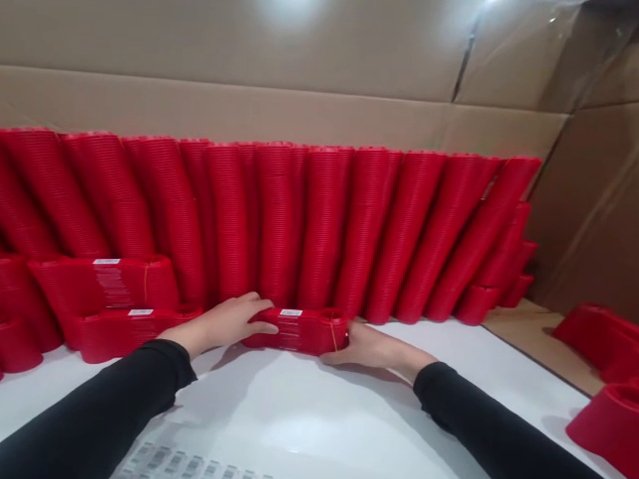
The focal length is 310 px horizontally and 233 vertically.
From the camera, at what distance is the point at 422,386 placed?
305mm

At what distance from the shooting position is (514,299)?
2.014ft

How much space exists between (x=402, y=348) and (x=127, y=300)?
1.100 ft

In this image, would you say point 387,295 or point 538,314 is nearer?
point 387,295

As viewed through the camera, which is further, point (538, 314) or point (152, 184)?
point (538, 314)

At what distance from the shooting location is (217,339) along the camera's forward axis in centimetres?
30.2

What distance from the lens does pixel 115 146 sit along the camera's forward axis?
13.03 inches

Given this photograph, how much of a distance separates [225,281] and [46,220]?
0.739 ft

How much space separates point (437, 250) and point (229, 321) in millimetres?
330

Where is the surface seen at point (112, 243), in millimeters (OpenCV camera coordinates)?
(-263, 7, 373)

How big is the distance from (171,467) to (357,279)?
353mm

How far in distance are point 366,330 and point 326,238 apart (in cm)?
16.7

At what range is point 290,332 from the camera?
1.285 ft

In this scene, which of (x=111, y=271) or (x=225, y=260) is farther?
(x=225, y=260)

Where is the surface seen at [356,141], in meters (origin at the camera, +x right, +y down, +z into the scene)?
(0.056, -0.209, 0.546)

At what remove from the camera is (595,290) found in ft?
1.814

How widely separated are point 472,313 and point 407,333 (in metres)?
0.120

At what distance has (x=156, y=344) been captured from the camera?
248 millimetres

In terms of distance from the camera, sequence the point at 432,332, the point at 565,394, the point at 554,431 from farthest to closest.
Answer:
the point at 432,332 → the point at 565,394 → the point at 554,431

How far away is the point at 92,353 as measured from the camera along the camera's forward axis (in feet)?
1.116

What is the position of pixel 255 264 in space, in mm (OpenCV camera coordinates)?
(-94, 49, 448)

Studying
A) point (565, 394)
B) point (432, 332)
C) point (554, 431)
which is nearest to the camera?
point (554, 431)

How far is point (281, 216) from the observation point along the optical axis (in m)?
0.408
